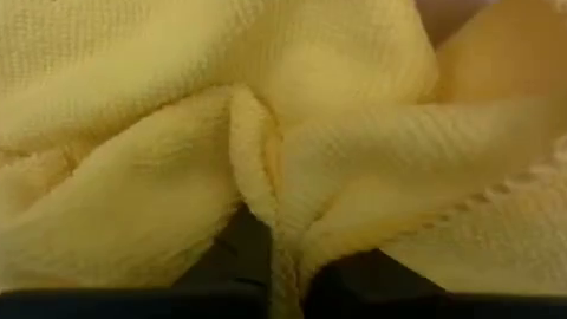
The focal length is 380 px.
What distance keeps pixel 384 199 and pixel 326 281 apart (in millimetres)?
25

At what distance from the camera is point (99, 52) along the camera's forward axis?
0.303 ft

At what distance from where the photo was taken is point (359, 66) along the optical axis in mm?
94

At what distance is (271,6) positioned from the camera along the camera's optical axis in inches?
3.39

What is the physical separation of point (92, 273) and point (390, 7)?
0.09 metres

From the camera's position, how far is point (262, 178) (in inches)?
3.53

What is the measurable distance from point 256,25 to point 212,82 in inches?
0.70

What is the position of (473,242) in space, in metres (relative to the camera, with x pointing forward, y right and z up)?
(0.094, 0.044, -0.019)

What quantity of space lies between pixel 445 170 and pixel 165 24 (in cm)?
7.4

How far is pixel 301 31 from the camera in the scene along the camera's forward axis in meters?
0.09

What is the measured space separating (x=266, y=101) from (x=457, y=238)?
0.183ft

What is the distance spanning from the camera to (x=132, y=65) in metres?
0.09

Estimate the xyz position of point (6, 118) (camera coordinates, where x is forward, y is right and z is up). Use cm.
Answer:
(9.3, -7.3, 1.1)

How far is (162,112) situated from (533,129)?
8.4 centimetres

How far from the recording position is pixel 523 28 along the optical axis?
8.9cm

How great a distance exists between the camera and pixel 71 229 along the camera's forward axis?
83 mm

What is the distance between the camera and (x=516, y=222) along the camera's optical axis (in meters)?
0.09

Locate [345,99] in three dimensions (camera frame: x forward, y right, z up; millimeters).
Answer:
(94, 15, 15)
